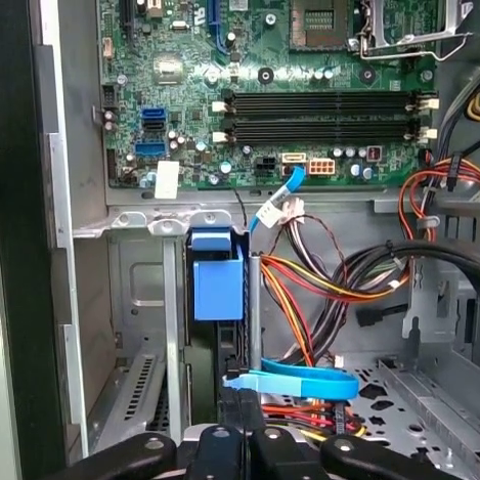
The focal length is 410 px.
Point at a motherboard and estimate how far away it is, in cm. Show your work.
Pixel: (234, 92)
Endpoints: (102, 94), (434, 94)
Size in pixels = 434 - 102 = 332 px
Real size ≈ 23.9 cm
Distance = focal length * real size / size in pixels = 410 * 23.9 / 332 = 29.5 cm
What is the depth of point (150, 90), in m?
0.298
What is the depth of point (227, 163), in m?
0.303
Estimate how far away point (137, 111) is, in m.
0.300
